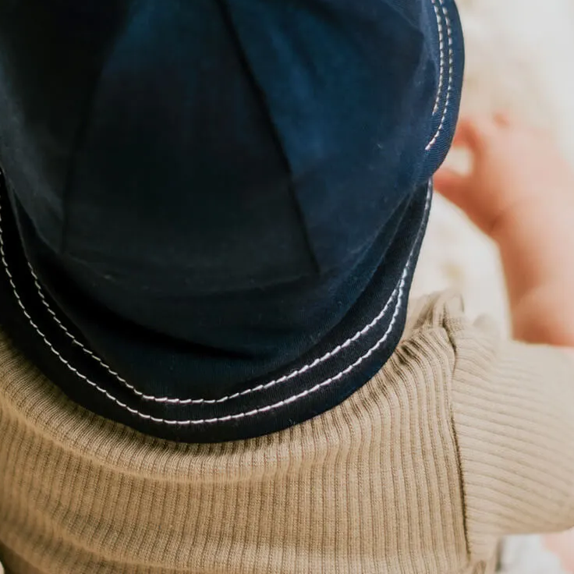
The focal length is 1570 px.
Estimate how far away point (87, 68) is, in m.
0.472
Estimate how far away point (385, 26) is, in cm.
48.9
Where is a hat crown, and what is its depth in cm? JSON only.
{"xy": [207, 64], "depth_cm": 46.5}
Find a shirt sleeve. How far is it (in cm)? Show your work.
Position in the image: (521, 435)
Endpoints: (489, 319), (543, 533)
Size in the image = √((543 − 489)² + (533 − 319)²) = 221 px
Physical size ≈ 8.7 cm
Depth = focal length × physical size / size in the image = 1570 × 8.7 / 221 = 61.8 cm
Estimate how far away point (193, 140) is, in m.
0.465
